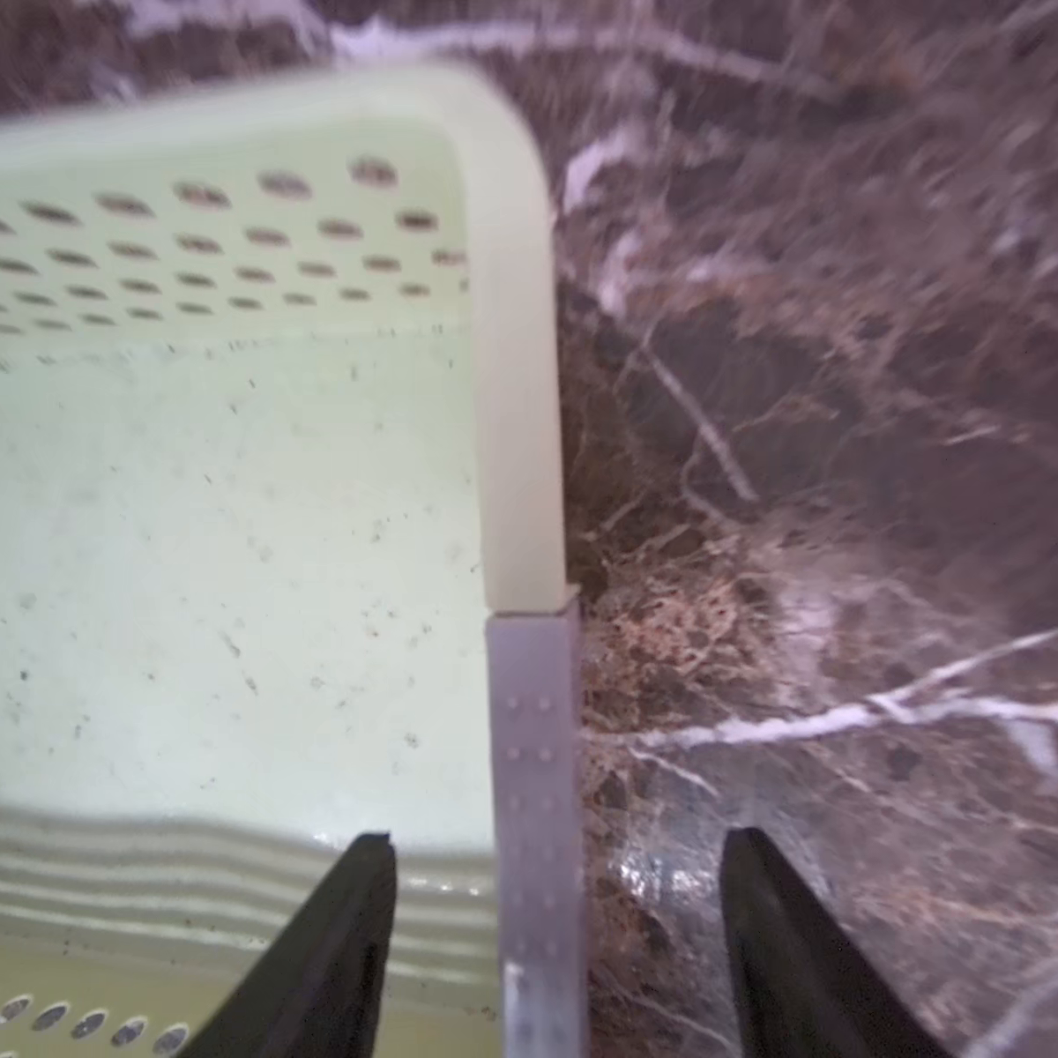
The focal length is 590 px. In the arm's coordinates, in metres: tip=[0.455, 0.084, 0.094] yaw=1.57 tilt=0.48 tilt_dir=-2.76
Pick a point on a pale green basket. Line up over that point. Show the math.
Pale green basket: at (148, 568)
Going straight down, the gripper lands at: (553, 868)
Error right in the image ≈ -0.142 m
Error up in the image ≈ 0.037 m
Image right, in the arm's axes = (cos(yaw), sin(yaw)) = (cos(1.57), sin(1.57)) = (0.001, 1.000)
Image up, in the arm's axes = (-sin(yaw), cos(yaw)) = (-1.000, 0.001)
Move = error right × image right + error up × image up = -0.142 × (0.001, 1.000) + 0.037 × (-1.000, 0.001) = (-0.037, -0.142) m
New position = tip + move = (0.455, 0.084) + (-0.037, -0.142) = (0.418, -0.058) m
Length of the move = √((-0.037)² + (-0.142)²) = 0.147 m
Lined up before moving (within 0.02 m)? 0.147 ≥ 0.02, so no
